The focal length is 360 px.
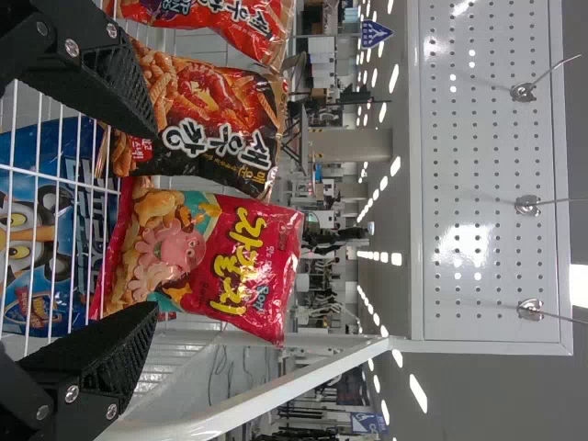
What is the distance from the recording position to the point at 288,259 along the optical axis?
47.0 cm

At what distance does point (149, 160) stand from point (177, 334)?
0.774ft

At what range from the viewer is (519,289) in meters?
0.447

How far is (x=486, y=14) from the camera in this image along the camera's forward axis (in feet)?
1.521

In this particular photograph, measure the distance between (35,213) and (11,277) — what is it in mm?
80

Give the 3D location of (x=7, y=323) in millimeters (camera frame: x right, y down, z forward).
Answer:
(-341, 124, 421)

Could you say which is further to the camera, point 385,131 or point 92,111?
point 385,131

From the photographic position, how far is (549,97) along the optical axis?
1.505 feet

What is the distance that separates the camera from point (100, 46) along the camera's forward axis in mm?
119

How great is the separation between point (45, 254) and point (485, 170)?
551 mm

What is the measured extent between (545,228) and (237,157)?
0.392m

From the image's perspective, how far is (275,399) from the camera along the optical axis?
11.15 inches

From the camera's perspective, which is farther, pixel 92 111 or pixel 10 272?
pixel 10 272

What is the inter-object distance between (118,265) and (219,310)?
0.123 m

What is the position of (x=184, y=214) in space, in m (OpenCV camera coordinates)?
(-0.130, -0.004, 0.413)

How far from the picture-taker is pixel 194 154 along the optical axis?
1.372ft

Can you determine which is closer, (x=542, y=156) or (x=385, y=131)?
(x=542, y=156)

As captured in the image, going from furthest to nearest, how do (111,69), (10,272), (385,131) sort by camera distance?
(385,131), (10,272), (111,69)

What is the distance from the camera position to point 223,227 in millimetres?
430

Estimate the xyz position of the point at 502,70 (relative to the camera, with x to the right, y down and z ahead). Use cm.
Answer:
(26.2, -19.1, 46.1)

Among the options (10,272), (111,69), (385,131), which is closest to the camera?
(111,69)

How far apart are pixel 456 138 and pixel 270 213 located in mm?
256

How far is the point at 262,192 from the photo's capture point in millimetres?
470
